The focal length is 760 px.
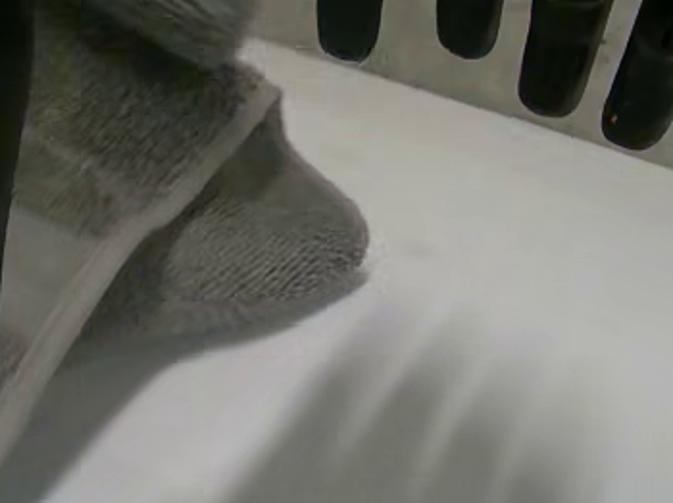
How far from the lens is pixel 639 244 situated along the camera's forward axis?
0.431m

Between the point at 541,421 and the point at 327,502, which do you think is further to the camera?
the point at 541,421

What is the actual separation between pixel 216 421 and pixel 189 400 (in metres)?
0.011

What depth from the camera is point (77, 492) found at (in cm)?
18.0

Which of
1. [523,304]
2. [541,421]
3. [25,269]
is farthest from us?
[523,304]

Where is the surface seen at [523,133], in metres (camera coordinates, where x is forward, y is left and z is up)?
(0.622, -0.150, 0.094)

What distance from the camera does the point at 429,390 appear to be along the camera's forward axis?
25.3 cm

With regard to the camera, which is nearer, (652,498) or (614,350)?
(652,498)

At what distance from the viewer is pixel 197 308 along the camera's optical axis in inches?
9.62

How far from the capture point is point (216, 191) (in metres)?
0.250

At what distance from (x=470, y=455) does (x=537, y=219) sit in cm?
23.2

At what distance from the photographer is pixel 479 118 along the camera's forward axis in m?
0.640

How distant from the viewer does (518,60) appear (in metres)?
0.657

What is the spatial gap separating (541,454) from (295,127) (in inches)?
12.27

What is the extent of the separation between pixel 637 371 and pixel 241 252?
16.2 cm

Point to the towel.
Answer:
[156, 231]

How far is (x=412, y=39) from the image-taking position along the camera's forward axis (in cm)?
68.7

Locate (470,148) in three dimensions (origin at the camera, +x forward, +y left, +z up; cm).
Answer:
(54.1, -9.3, 7.1)
